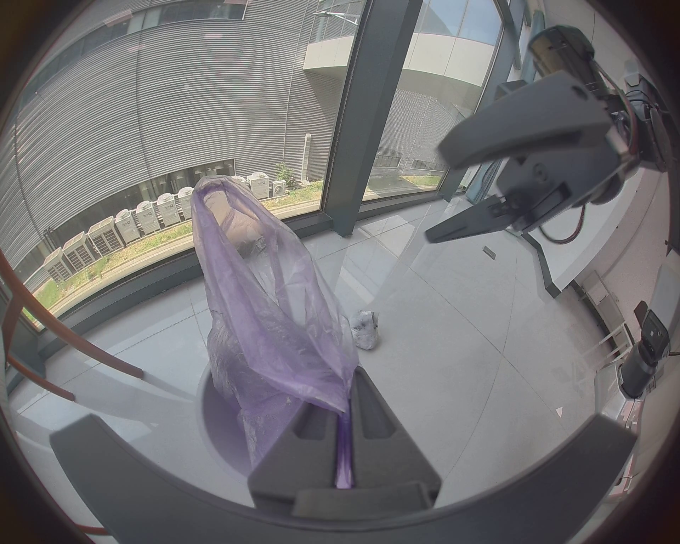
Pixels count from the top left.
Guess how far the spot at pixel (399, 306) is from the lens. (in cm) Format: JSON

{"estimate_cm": 62.8}

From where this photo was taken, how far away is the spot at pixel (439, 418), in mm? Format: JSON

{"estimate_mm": 389}

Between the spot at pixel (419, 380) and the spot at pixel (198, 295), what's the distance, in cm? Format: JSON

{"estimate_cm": 71.6}

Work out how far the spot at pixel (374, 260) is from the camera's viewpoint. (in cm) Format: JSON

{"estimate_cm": 76.6}

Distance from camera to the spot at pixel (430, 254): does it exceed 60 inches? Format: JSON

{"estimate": false}

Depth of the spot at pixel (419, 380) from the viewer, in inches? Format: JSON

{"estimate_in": 18.1}

